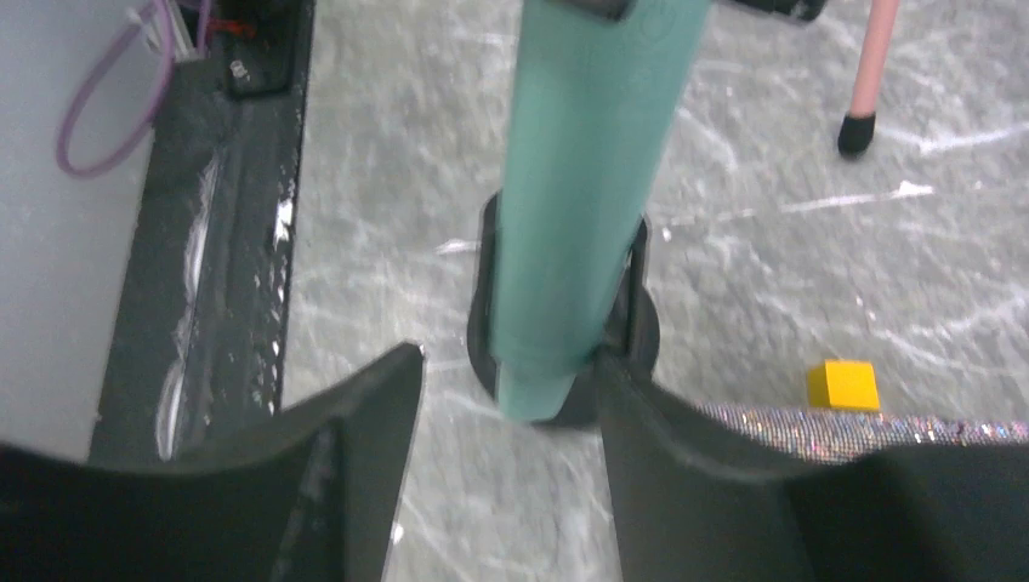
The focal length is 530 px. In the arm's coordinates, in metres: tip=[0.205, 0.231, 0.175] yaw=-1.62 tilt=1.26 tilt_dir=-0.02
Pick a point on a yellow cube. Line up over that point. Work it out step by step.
Yellow cube: at (841, 381)
Spot straight below the gripper: (503, 354)
Gap right in the image ≈ 0.162 m
Gap up in the image ≈ 0.020 m, after correcting for the viewing angle (in raw pixels, the point is below the landing spot)
Image right, in the arm's axes = (cos(yaw), sin(yaw)) = (cos(-1.62), sin(-1.62)) = (-0.049, -0.999)
Image up, in the arm's axes = (-sin(yaw), cos(yaw)) = (0.999, -0.049)
Move = gap right × image right + gap up × image up = 0.162 × (-0.049, -0.999) + 0.020 × (0.999, -0.049) = (0.012, -0.163) m
Target = tip + move = (0.205, 0.231) + (0.012, -0.163) = (0.217, 0.068) m
Length of the move = √(0.012² + (-0.163)²) = 0.163 m
Lined up before moving (within 0.02 m)? 0.163 ≥ 0.02, so no
